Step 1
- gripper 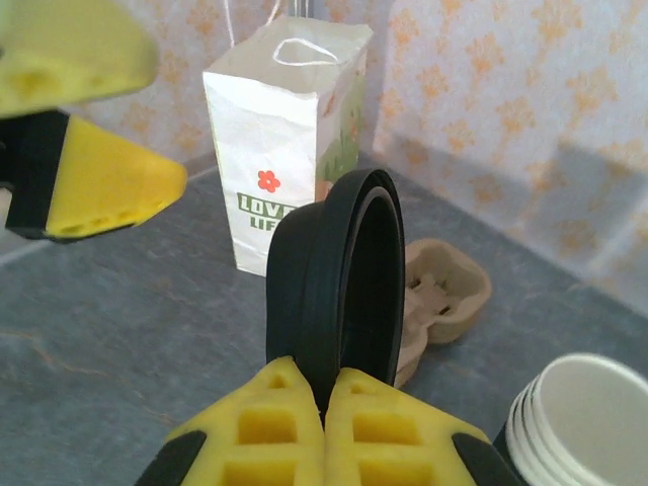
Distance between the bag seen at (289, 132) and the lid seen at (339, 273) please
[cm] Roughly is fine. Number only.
30
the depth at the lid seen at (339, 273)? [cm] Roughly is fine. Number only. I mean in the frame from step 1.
8
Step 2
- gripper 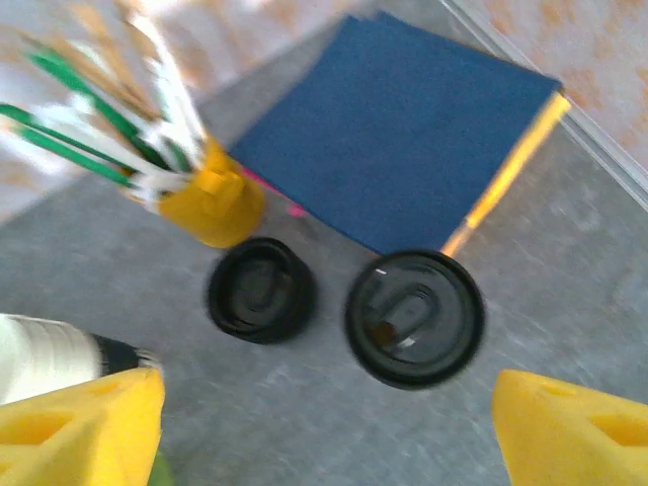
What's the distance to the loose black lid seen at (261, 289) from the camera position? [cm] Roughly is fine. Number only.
35
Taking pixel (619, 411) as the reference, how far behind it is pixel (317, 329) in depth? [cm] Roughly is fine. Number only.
30
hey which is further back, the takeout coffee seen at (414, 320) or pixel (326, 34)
pixel (326, 34)
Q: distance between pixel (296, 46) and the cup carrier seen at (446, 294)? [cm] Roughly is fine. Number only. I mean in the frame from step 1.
32
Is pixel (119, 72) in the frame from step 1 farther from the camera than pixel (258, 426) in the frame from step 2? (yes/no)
No
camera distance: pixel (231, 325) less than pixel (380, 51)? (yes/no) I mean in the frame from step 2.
Yes
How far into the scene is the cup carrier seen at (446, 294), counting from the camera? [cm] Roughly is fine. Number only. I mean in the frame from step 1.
47
